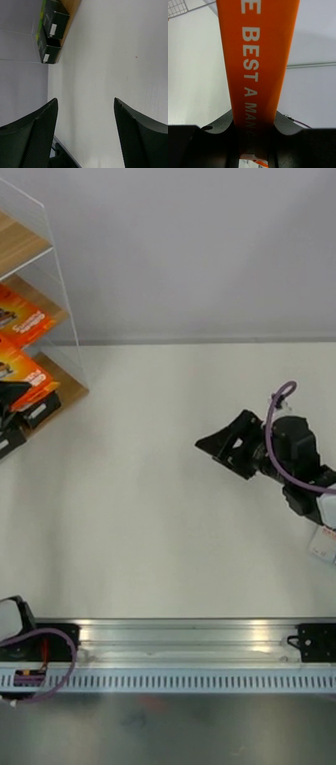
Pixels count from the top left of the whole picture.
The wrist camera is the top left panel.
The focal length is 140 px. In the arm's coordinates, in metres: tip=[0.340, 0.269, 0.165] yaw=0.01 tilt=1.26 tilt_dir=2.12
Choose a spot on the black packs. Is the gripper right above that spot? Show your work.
Black packs: at (52, 31)
Where the gripper would land: (163, 98)
Offset right in the image: about -0.342 m
Offset up in the image: about 0.233 m
Image right, in the arm's axes = (cos(yaw), sin(yaw)) = (cos(0.01), sin(0.01)) = (1.000, 0.010)
Image up, in the arm's axes = (-sin(yaw), cos(yaw)) = (-0.010, 1.000)
Move = offset right * image right + offset up * image up = -0.342 * (1.000, 0.010) + 0.233 * (-0.010, 1.000) = (-0.344, 0.230) m
Goal = tip + move = (0.340, 0.269) + (-0.344, 0.230) = (-0.004, 0.499) m
Length of the move = sqrt((-0.344)^2 + 0.230^2) = 0.414 m
Lined up (within 0.02 m)? 0.414 >= 0.02, so no
